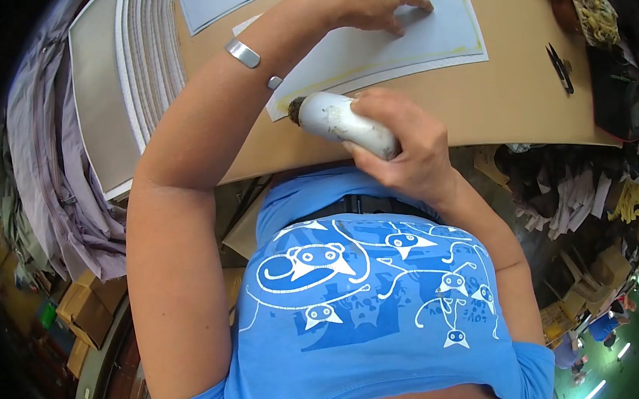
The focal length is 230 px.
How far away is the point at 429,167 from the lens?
16.0cm

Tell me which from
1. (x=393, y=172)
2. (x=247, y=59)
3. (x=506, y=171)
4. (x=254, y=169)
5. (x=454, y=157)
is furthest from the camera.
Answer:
(x=454, y=157)

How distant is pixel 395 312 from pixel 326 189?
161 mm

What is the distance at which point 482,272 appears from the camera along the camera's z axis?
0.511 feet

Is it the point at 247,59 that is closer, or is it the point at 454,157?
the point at 247,59

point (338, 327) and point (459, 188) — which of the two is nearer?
point (338, 327)

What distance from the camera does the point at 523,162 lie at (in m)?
0.598

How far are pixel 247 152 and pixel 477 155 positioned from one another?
1114 mm

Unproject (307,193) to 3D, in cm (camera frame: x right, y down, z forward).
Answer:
(-1.4, -0.8, 28.3)

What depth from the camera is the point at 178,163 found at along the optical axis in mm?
129

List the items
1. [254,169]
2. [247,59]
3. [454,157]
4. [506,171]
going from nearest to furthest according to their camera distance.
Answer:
1. [247,59]
2. [254,169]
3. [506,171]
4. [454,157]

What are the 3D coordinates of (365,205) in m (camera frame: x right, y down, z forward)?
(0.046, 0.006, 0.234)

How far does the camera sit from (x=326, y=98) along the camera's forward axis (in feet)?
0.631

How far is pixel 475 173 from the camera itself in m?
1.006

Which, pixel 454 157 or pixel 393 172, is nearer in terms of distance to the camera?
pixel 393 172

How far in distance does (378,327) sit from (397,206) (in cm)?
13.5

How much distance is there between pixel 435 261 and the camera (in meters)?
0.158

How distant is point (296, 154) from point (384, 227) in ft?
0.464

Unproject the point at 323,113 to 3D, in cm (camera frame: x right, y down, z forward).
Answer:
(0.2, -7.3, 18.9)

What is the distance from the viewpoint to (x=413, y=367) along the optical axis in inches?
4.37

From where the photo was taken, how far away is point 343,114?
180 mm

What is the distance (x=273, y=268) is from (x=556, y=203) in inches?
38.01

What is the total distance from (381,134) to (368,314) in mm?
130
